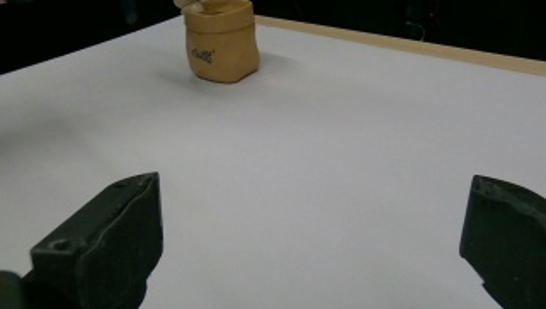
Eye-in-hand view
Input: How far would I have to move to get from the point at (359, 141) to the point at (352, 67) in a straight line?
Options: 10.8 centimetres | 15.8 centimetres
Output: 15.8 centimetres
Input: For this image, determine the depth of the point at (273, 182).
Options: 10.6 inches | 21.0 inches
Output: 10.6 inches
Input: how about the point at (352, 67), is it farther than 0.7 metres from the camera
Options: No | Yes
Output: No
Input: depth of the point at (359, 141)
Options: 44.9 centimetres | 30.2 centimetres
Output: 30.2 centimetres
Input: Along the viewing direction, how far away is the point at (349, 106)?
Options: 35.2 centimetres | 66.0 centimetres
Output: 35.2 centimetres
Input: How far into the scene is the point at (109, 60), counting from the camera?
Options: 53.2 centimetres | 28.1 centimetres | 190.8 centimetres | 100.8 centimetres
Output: 53.2 centimetres
